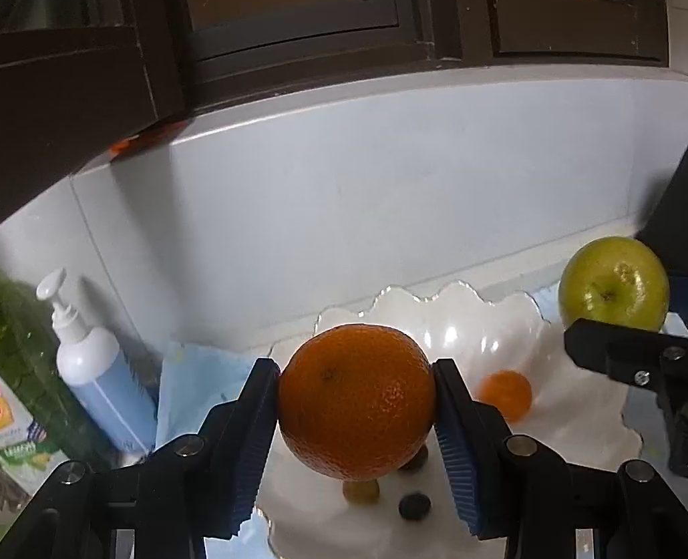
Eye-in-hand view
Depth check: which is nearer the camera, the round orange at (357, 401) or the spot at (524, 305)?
round orange at (357, 401)
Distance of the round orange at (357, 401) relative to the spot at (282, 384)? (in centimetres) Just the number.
2.3
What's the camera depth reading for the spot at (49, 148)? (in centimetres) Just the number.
13.7
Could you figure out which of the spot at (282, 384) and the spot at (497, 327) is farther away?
spot at (497, 327)
